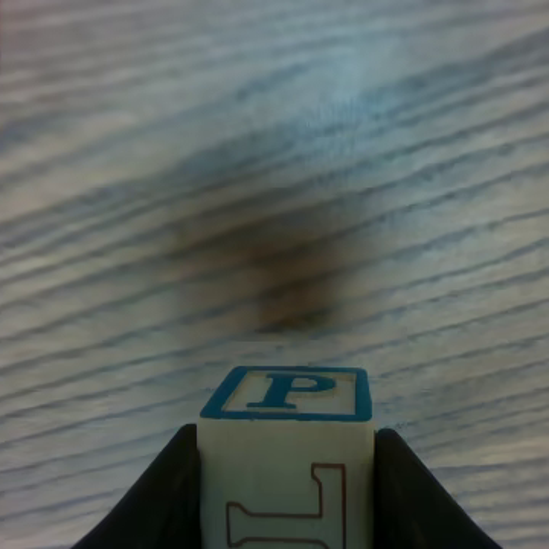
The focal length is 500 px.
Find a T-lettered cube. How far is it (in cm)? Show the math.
Pixel: (285, 435)
Edge pixels: (202, 458), (372, 458)
Size in the image = 372 − 202 = 170 px
True size ≈ 2.7 cm
Depth = focal length × true size ÷ size in the image = 500 × 2.7 ÷ 170 = 7.9 cm
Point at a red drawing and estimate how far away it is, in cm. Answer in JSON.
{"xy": [336, 513], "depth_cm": 7.9}
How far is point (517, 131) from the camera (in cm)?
13.8
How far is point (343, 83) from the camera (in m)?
0.136
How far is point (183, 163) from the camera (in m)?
0.138
